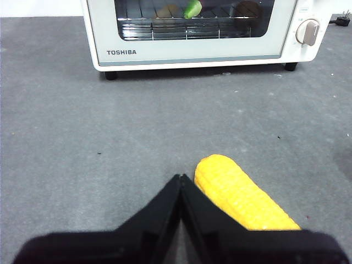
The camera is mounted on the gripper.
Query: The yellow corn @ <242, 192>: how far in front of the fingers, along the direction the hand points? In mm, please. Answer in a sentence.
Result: The along-axis distance from the fingertips to the yellow corn @ <242, 192> works out to 62 mm.
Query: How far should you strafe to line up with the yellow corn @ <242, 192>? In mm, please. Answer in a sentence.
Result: The horizontal offset in the image from the tool tip to the yellow corn @ <242, 192> is 48 mm to the right.
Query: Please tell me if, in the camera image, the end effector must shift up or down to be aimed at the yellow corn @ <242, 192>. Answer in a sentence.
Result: In image space, the end effector points at the yellow corn @ <242, 192> after moving down.
